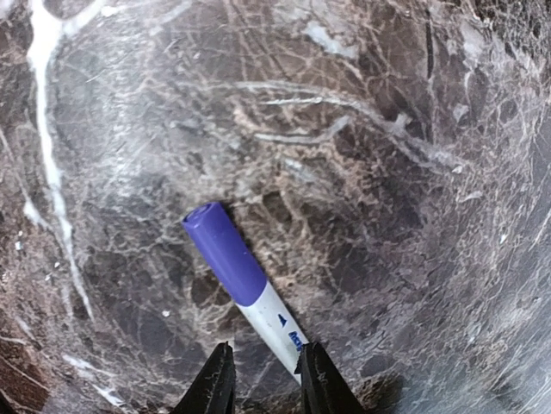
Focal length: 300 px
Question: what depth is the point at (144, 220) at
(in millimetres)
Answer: about 83 millimetres

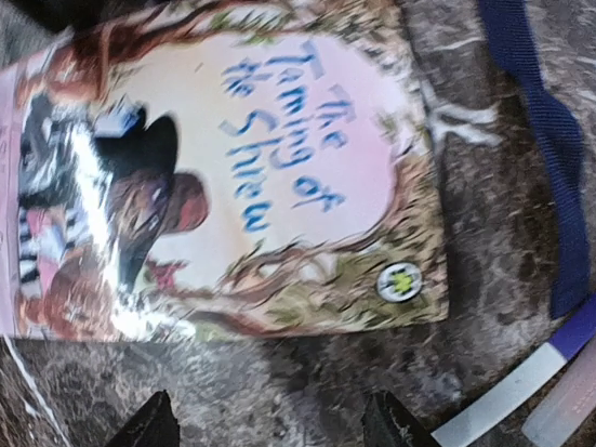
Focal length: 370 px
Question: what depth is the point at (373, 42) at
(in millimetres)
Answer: about 117 millimetres

